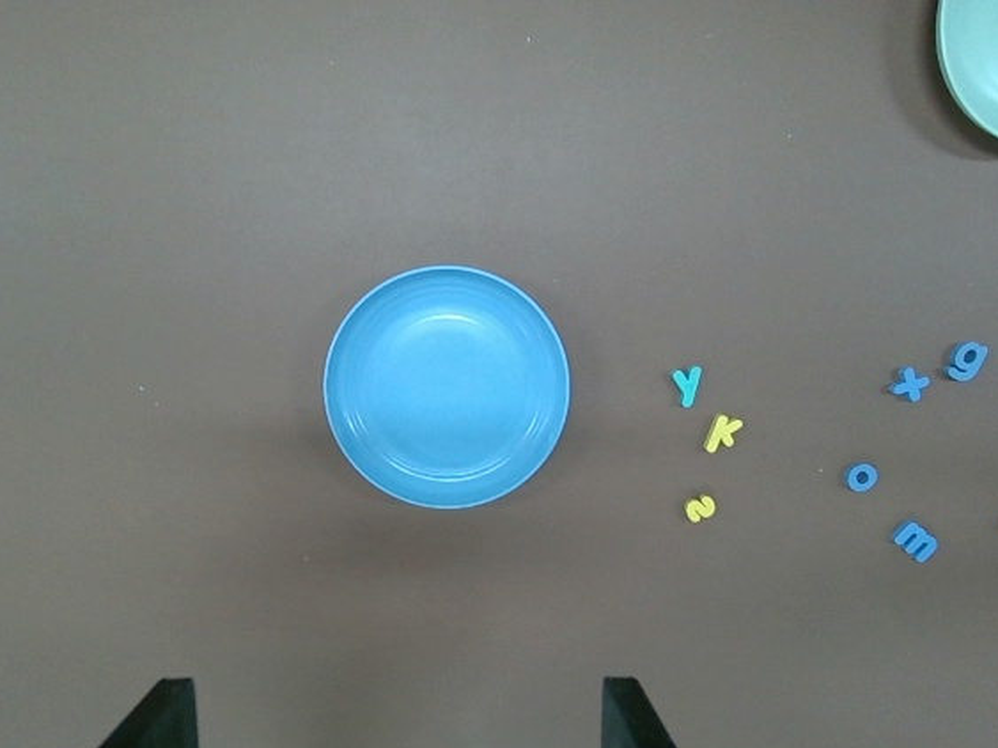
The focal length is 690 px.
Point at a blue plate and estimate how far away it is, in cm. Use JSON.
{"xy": [445, 364], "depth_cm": 56.4}
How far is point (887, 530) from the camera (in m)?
0.60
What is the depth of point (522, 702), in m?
0.64
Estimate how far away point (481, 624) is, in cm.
62.4
